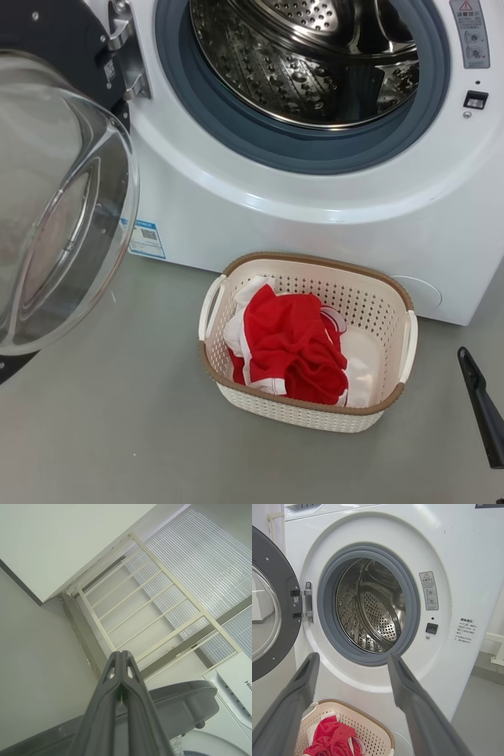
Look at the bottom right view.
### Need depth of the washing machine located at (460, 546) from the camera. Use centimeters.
31.6

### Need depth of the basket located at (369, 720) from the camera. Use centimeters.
52.4

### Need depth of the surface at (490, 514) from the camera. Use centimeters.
28.8

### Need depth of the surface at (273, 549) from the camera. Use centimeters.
39.3

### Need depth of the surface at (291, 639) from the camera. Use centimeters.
50.8

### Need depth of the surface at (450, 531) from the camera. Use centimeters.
31.6

